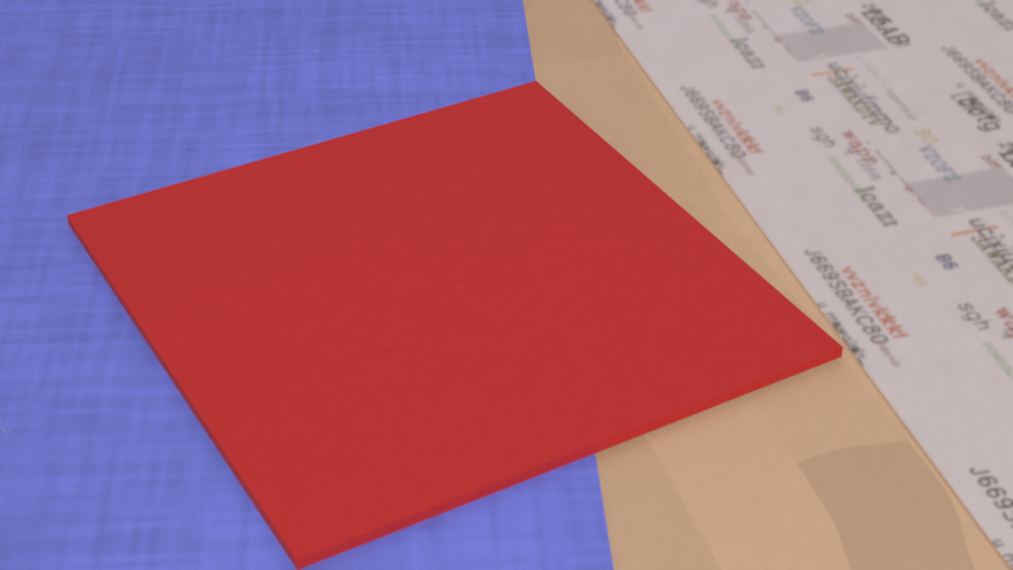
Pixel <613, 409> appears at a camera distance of 29.0 centimeters.
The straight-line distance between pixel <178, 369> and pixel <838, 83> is 157.2 centimeters.
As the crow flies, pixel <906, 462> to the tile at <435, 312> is 8.4 centimeters.
